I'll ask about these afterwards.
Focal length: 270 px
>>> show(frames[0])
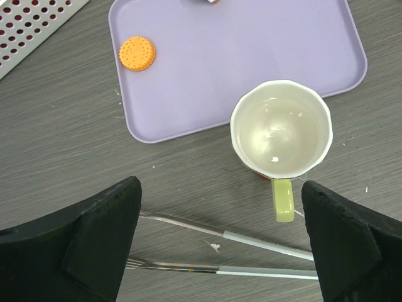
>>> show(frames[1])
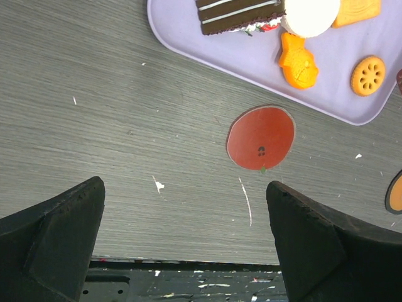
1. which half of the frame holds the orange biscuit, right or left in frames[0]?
left
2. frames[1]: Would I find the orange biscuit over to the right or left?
right
